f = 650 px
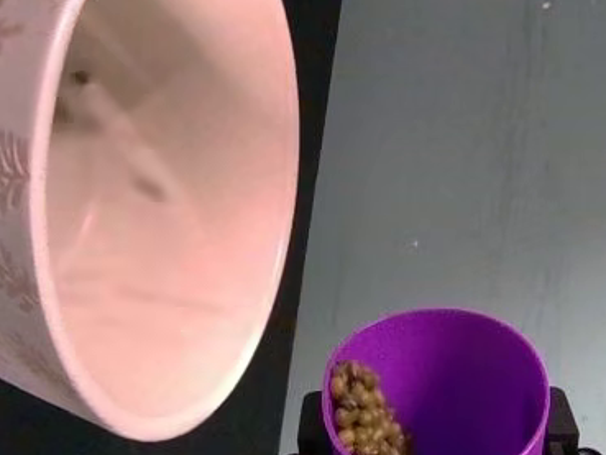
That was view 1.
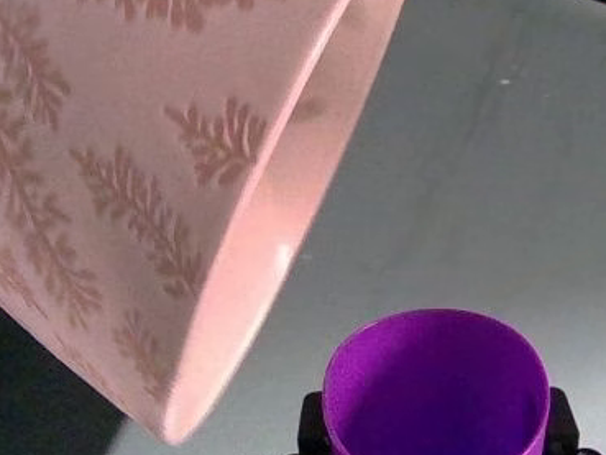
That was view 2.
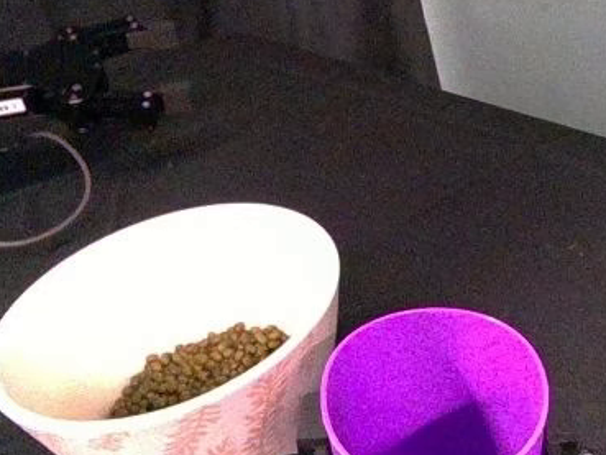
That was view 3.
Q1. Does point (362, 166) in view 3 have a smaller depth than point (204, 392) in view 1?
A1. No

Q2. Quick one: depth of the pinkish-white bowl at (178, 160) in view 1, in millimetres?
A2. 233mm

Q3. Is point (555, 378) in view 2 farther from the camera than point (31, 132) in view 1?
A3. Yes

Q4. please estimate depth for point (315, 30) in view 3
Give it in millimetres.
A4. 958mm

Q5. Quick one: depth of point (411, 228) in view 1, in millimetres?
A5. 769mm

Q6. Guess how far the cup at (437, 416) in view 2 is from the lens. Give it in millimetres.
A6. 171mm

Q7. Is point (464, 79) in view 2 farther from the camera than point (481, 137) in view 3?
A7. Yes

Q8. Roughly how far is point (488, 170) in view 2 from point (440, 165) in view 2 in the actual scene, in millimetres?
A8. 61mm

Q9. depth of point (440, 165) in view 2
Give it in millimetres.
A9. 791mm

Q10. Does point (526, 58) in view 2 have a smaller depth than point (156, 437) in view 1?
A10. No

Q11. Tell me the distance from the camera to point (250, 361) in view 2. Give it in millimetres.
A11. 749mm

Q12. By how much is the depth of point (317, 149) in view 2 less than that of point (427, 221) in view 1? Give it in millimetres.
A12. 548mm

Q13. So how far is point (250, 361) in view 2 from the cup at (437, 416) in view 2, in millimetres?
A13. 593mm

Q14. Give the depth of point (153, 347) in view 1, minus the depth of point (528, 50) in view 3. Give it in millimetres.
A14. -637mm

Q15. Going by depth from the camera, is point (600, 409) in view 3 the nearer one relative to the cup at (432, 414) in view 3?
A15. No

